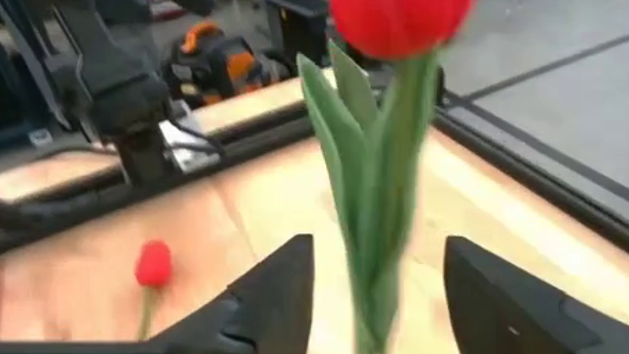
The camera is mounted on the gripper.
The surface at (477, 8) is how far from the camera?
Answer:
Roughly 132.1 inches from the viewpoint.
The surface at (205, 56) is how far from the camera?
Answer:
Roughly 66.3 inches from the viewpoint.
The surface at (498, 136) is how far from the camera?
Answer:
Roughly 79.5 inches from the viewpoint.
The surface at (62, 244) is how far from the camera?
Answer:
Roughly 20.2 inches from the viewpoint.
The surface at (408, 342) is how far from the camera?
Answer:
Roughly 14.3 inches from the viewpoint.
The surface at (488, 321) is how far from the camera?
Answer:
Roughly 3.1 inches from the viewpoint.
